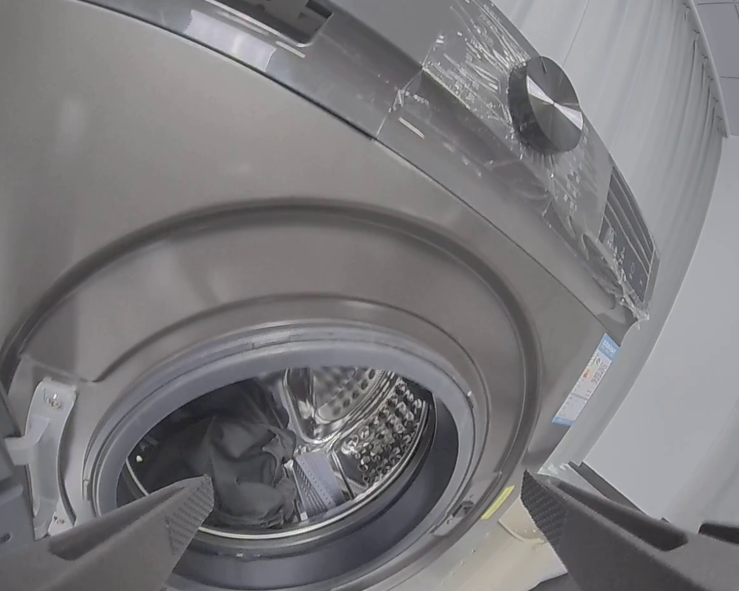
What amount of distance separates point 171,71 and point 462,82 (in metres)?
0.14

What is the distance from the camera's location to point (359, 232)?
0.17 meters

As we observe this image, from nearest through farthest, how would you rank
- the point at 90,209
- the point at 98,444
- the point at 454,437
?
the point at 90,209 → the point at 98,444 → the point at 454,437

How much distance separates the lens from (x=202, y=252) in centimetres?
14.5

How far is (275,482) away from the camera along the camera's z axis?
0.44m

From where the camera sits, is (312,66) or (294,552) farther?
(294,552)

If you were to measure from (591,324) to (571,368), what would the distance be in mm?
49

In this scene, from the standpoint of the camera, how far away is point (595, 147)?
0.714 ft

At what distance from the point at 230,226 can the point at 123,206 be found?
0.05 meters

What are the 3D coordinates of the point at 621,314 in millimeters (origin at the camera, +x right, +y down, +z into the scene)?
(271, 17, 301)

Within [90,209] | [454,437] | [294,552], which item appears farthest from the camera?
[294,552]

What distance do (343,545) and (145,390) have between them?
0.32 m

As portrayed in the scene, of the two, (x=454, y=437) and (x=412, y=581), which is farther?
(x=412, y=581)

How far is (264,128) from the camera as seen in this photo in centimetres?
13.0

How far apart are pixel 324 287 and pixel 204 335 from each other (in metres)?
0.07

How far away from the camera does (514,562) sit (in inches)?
20.29

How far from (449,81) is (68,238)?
0.19m

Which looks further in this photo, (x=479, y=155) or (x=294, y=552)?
(x=294, y=552)

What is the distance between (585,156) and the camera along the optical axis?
0.21 meters

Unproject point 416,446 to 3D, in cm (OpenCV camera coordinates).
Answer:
(5.6, 17.6, 35.7)

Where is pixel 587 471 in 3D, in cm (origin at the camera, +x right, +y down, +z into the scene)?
(151.3, 119.5, 182.1)

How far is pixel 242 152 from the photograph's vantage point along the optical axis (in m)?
0.13

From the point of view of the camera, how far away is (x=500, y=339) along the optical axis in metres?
0.24
